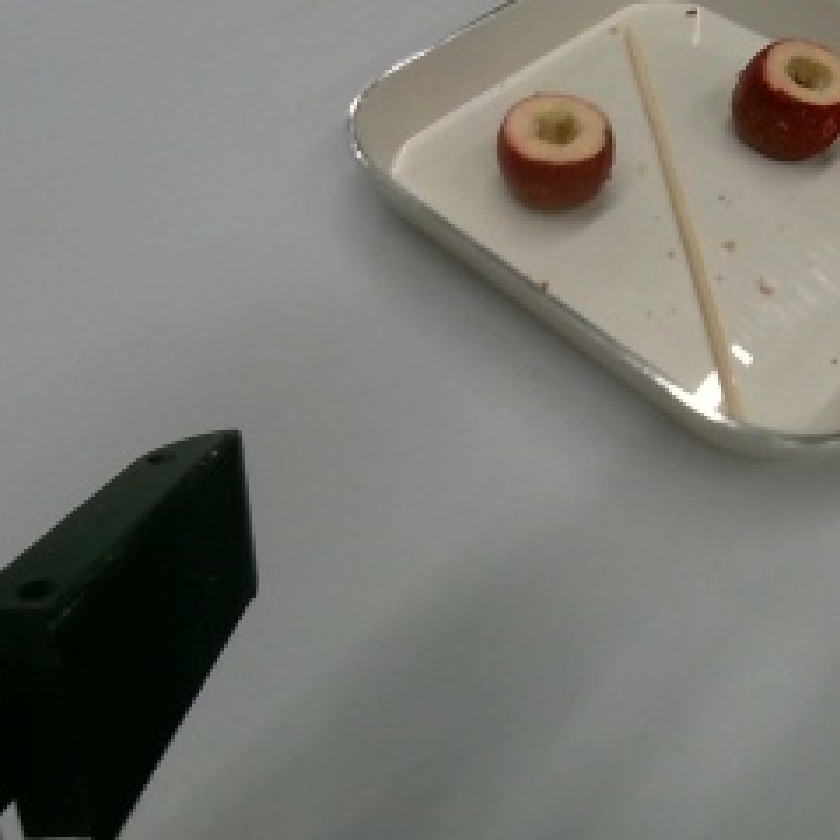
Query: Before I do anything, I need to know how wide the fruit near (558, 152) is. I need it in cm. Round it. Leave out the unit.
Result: 3
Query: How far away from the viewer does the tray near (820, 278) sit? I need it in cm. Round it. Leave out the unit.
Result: 19
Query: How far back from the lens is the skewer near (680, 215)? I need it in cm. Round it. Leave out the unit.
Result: 19
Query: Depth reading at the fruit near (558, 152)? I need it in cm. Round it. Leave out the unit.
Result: 18
